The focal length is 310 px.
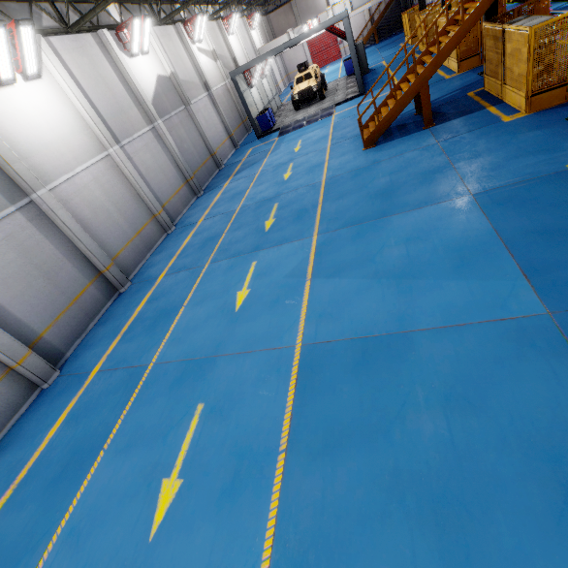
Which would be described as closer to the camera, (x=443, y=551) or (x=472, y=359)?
(x=443, y=551)

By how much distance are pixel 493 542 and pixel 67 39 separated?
58.9 ft

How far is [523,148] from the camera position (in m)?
8.24

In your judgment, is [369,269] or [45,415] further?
[45,415]

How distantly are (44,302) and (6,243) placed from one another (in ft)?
6.22

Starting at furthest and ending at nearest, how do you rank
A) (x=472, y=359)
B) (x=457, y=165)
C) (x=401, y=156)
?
(x=401, y=156) → (x=457, y=165) → (x=472, y=359)

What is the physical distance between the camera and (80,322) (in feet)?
33.2

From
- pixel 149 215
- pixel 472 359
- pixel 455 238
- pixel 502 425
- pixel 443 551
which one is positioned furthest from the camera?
pixel 149 215

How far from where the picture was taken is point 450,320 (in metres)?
5.27

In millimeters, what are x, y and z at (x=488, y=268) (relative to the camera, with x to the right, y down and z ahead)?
(3769, -278, 5764)

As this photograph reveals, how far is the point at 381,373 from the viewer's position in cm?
504

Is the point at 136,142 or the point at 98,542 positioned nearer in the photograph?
the point at 98,542

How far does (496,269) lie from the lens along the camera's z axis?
5667 mm

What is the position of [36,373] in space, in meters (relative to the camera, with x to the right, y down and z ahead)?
(-6.79, 2.46, 8.48)

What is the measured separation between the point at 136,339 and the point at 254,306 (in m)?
3.73

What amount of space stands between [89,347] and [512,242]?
11.3 meters

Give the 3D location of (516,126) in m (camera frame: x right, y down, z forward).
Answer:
(6.93, -4.71, 9.27)

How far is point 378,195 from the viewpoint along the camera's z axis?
9.46m

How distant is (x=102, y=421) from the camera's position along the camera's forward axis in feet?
22.3

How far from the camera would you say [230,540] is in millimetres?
4118

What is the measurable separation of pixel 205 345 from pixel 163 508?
3231 millimetres

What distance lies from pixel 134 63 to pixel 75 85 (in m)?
4.91

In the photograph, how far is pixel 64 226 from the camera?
10.00 metres
